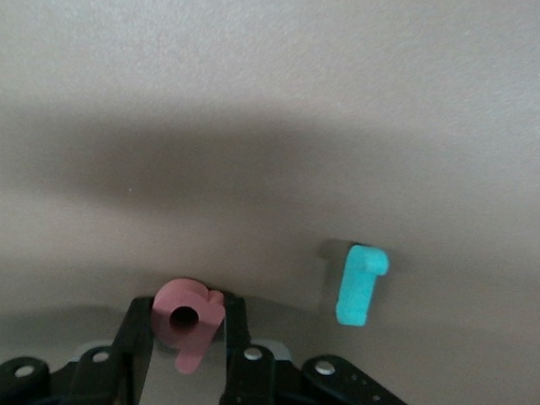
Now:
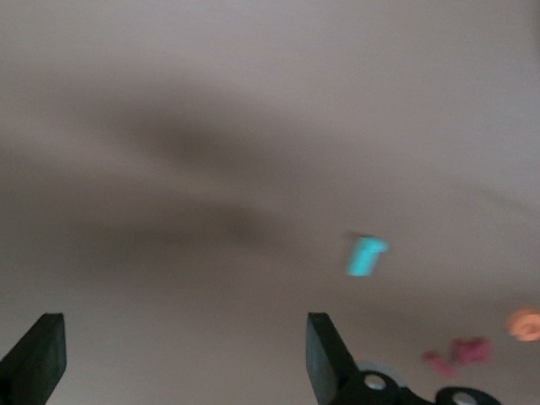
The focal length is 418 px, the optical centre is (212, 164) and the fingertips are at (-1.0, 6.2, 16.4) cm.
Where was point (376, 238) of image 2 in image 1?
[373, 248]
